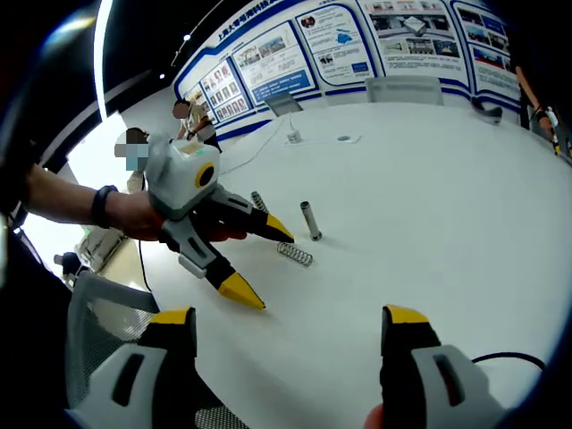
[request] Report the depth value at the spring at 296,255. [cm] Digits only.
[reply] 24.1
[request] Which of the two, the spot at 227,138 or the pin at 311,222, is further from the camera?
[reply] spot at 227,138
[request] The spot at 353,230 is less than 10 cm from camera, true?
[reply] no
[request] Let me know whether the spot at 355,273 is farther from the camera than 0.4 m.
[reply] no
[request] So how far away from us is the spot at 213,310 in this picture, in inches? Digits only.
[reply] 8.5
